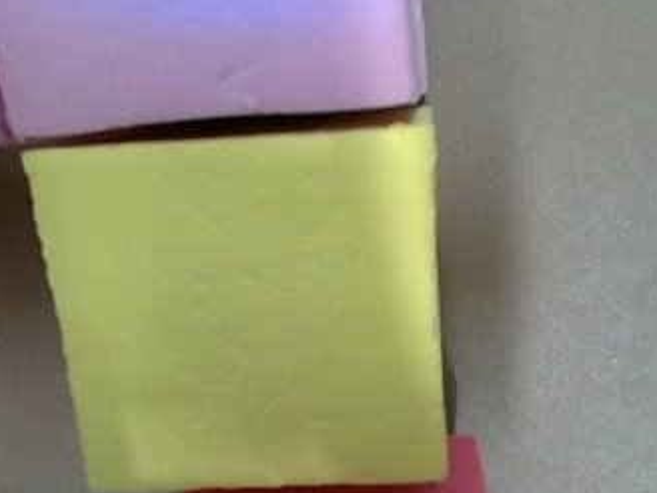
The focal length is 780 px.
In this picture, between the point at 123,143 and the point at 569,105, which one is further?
the point at 569,105

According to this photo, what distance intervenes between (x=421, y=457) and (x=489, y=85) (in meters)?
0.083

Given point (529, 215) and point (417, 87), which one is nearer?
point (417, 87)

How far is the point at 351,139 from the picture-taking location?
0.379 ft

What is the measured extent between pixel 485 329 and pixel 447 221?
0.089 ft

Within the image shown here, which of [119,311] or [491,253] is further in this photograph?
[491,253]

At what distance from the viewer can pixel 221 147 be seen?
0.119 metres

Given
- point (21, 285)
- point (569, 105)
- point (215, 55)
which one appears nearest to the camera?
point (215, 55)

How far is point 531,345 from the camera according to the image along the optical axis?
179 mm

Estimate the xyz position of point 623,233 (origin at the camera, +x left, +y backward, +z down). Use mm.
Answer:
(-66, -171, -3)

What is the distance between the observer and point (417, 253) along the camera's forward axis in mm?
119

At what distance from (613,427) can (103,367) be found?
0.396 feet

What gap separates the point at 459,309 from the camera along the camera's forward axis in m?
0.180

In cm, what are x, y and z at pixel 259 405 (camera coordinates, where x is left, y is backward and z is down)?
(1.1, -12.7, 2.6)

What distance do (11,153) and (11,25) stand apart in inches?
3.01

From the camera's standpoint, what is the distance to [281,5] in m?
0.110

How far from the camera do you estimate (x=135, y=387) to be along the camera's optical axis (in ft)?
0.424

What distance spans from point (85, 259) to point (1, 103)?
2.6 cm

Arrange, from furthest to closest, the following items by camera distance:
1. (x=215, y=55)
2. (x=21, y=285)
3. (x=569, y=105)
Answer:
(x=21, y=285) > (x=569, y=105) > (x=215, y=55)

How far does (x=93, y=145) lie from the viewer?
123mm

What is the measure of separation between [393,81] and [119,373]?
0.212 feet

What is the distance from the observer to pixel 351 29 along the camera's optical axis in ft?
0.357

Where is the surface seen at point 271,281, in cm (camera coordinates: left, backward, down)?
(0.9, -12.2, 0.6)
